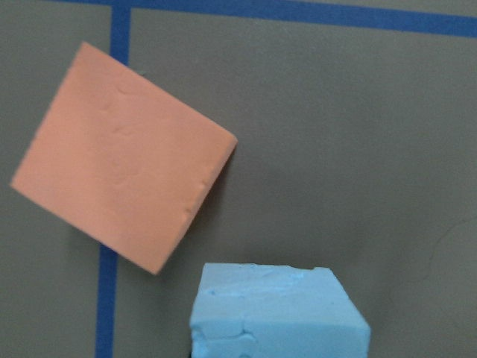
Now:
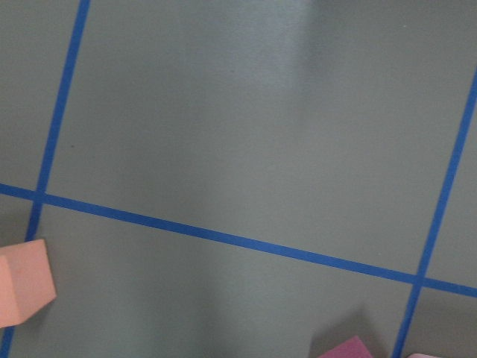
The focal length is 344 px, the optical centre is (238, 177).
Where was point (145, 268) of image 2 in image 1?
[346, 114]
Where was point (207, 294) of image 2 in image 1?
[472, 149]
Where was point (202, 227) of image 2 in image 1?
[449, 13]
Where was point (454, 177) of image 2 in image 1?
out of view
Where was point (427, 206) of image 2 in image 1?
out of view
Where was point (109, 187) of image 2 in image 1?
out of view
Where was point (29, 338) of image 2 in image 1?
[139, 280]
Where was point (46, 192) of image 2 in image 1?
out of view
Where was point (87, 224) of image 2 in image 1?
[224, 40]
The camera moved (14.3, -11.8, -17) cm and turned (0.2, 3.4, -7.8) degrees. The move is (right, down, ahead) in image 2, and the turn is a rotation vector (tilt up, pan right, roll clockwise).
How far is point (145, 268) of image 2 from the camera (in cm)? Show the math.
In image 1: (346, 114)
Lens distortion: small
With the camera's turn undone = (346, 114) rotated by (-0.2, -3.4, 7.8) degrees = (331, 130)
Parallax in x = 331 - 145 = 186 px
Pixels from centre = 331 - 238 = 93 px
Depth = (focal length × move right - pixels from centre × move ahead) / parallax = (344 × 14.3 - 93 × (-17)) / 186 = (4919.2 - (-1581)) / 186 = 6500.2 / 186 = 34.9 cm
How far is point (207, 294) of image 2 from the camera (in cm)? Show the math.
In image 1: (472, 149)
Lens distortion: small
With the camera's turn undone = (472, 149) rotated by (-0.2, -3.4, 7.8) degrees = (445, 181)
Parallax in x = 445 - 207 = 238 px
Pixels from centre = 445 - 238 = 207 px
Depth = (focal length × move right - pixels from centre × move ahead) / parallax = (344 × 14.3 - 207 × (-17)) / 238 = (4919.2 - (-3519)) / 238 = 8438.2 / 238 = 35.5 cm
